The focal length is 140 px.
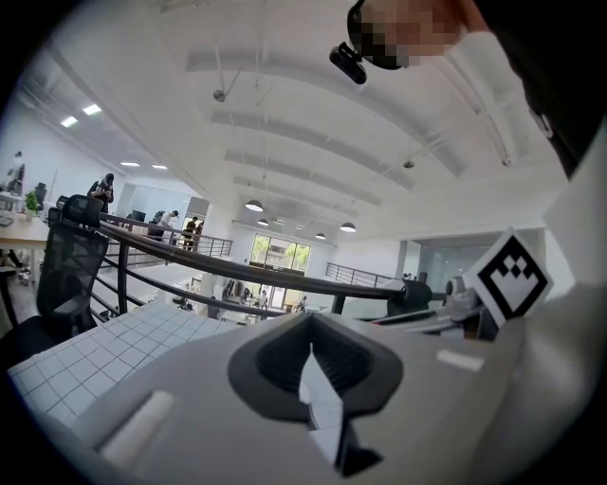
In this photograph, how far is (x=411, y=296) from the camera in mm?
724

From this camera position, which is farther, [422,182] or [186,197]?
[186,197]

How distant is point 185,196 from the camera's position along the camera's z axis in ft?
13.142

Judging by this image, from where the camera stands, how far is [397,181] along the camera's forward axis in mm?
3416

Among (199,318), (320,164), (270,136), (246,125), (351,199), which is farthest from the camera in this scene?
(351,199)

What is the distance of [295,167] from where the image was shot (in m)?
4.114

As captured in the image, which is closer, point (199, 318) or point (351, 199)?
point (199, 318)

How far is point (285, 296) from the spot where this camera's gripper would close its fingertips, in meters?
6.813

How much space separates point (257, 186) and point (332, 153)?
3244 mm

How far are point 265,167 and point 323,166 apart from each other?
1.792 m

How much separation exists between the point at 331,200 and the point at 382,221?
2.043m

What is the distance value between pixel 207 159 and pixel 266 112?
6.636 ft

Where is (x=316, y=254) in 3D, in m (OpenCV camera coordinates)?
(0.432, 0.549, 6.577)

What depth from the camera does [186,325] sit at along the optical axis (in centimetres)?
42.0

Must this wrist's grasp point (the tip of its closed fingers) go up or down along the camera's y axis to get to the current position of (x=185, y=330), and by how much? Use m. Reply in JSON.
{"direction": "down", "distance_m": 0.280}

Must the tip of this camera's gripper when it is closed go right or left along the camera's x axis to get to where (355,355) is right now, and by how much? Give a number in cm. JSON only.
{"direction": "right", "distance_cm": 1.8}

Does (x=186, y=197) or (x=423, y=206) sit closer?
(x=423, y=206)

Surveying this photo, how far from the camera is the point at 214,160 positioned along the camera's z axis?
3361mm

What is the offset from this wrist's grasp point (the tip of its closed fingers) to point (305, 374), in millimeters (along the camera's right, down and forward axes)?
(-12, 379, 257)

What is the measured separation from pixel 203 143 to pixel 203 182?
1.057 m

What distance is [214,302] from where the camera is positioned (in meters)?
0.647

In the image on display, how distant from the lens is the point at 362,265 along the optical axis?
201.83 inches

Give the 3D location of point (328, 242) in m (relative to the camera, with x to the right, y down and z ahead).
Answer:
(1.035, 0.021, 6.769)

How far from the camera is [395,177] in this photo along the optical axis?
3.375 meters

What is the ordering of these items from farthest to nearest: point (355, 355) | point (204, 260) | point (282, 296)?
point (282, 296) > point (204, 260) > point (355, 355)

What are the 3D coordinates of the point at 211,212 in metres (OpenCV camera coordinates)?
(-3.358, -1.050, 4.401)

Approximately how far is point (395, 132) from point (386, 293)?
9.991 feet
